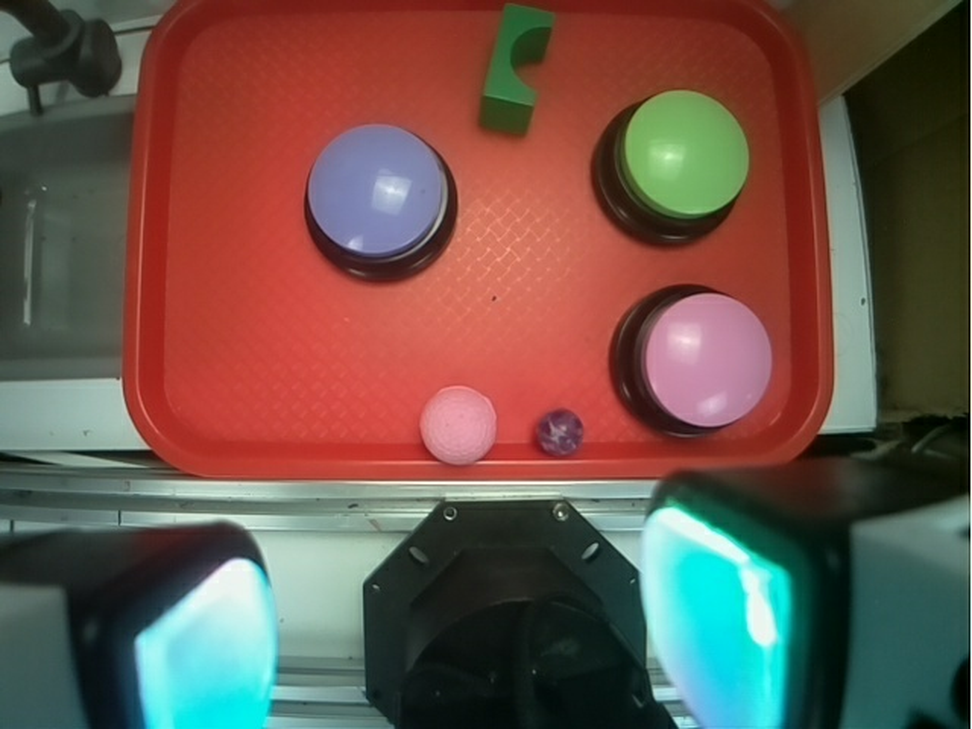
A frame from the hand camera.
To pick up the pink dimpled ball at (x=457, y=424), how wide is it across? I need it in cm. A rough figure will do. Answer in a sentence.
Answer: The breadth of the pink dimpled ball at (x=457, y=424) is about 4 centimetres.
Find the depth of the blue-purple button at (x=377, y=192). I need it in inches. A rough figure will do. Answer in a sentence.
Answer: Relative to the camera, the blue-purple button at (x=377, y=192) sits at a depth of 10 inches.
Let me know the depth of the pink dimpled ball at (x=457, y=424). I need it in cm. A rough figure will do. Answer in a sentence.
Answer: The z-distance from the camera to the pink dimpled ball at (x=457, y=424) is 26 centimetres.
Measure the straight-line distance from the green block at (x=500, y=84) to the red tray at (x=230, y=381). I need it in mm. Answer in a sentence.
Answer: A straight line from the green block at (x=500, y=84) to the red tray at (x=230, y=381) would be 227 millimetres long.
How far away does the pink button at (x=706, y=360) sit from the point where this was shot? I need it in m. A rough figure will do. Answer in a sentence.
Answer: From the lens, the pink button at (x=706, y=360) is about 0.26 metres away.
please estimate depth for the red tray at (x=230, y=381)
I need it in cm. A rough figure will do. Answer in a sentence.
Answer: From the viewpoint of this photo, the red tray at (x=230, y=381) is 29 centimetres away.
